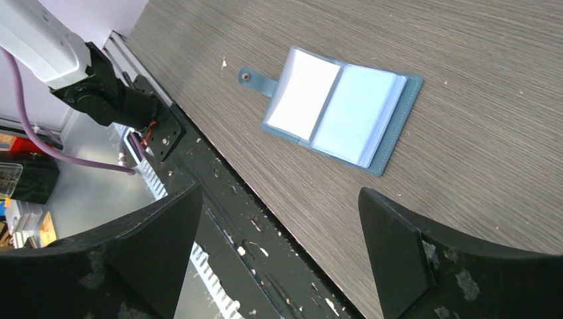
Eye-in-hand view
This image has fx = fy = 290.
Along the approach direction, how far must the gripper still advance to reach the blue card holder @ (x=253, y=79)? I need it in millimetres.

212 millimetres

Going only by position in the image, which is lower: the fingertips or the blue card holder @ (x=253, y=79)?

the fingertips

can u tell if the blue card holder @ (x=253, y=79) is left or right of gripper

left

